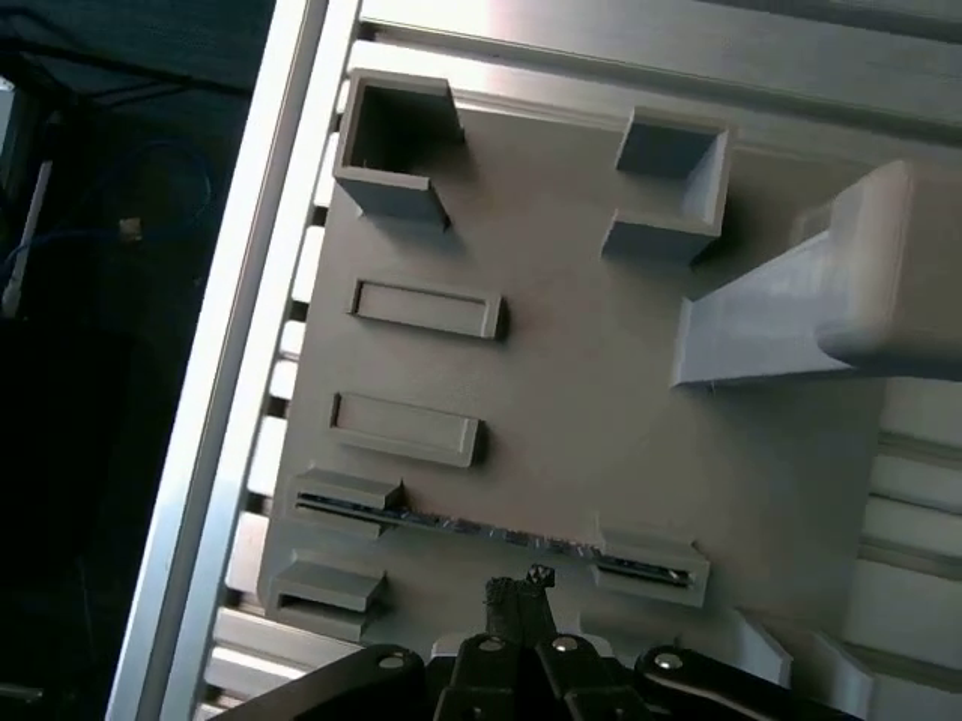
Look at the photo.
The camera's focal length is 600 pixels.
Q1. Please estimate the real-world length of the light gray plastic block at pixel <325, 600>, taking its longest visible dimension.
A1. About 3.6 centimetres

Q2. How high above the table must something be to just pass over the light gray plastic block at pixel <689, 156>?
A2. About 4.7 centimetres

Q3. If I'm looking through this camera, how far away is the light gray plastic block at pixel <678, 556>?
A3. About 19.6 centimetres

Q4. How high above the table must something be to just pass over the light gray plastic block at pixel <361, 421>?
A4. About 1.9 centimetres

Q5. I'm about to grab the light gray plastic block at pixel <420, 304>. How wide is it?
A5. About 1.6 centimetres

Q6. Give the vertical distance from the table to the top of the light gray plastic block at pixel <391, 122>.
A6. About 4.5 centimetres

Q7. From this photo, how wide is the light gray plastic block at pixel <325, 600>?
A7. About 2.4 centimetres

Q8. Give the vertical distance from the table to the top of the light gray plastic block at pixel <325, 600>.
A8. About 3.1 centimetres

